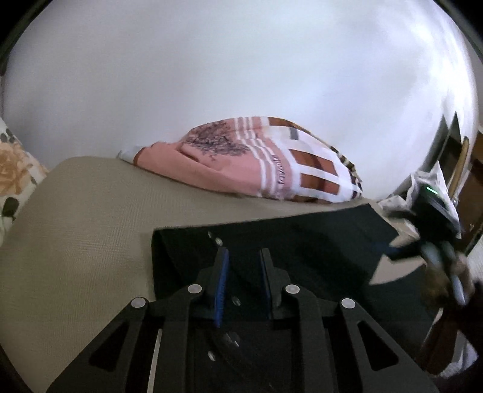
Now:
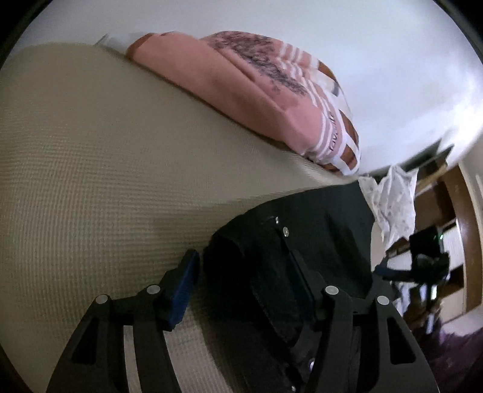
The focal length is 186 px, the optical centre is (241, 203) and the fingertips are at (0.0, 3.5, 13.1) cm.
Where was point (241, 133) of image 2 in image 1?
[203, 194]
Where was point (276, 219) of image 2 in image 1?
[209, 235]
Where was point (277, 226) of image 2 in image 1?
[208, 237]
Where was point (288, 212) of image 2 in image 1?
[222, 229]
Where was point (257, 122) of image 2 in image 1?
[211, 185]
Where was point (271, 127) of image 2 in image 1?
[220, 184]
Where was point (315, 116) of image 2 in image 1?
[252, 164]
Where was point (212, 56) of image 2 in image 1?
[174, 154]
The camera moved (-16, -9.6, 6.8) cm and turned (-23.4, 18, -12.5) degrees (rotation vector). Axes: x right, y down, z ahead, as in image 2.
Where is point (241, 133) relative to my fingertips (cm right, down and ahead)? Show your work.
Match in image 1: (203, 194)
Lens distortion: small
With the camera's turn undone = (203, 194) rotated by (23.4, -18, 12.5) degrees = (139, 86)
Disparity in x = 139 - 241 = -102 px
Pixels from centre = 139 - 241 = -102 px
Depth = (focal length · move right - pixels from centre · move ahead) / disparity = (186 · (-16) - (-102) · 6.8) / (-102) = (-2976 - (-693.6)) / (-102) = -2282.4 / (-102) = 22.4 cm
Right of the camera ≈ 0.0 cm
Down from the camera ≈ -8.9 cm
From the fingertips = (right, down, depth) - fingertips = (0.0, -8.9, 22.4) - (0.0, 3.5, 13.1) = (0.0, -12.4, 9.3) cm
Between the fingers? no
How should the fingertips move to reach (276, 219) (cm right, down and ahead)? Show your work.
Match in image 1: (209, 235)
Lens distortion: small
With the camera's turn undone = (209, 235) rotated by (23.4, -18, 12.5) degrees = (143, 141)
Disparity in x = 143 - 276 = -133 px
Pixels from centre = 143 - 241 = -98 px
Depth = (focal length · move right - pixels from centre · move ahead) / disparity = (186 · (-16) - (-98) · 6.8) / (-133) = (-2976 - (-666.4)) / (-133) = -2309.6 / (-133) = 17.4 cm
Right of the camera = (x - centre x) · depth / focal length = (276 - 241) · 17.4 / 186 = 3.3 cm
Down from the camera = (y - centre y) · depth / focal length = (219 - 203) · 17.4 / 186 = 1.5 cm
From the fingertips = (right, down, depth) - fingertips = (3.3, 1.5, 17.4) - (0.0, 3.5, 13.1) = (3.3, -2.0, 4.3) cm
Between the fingers? no
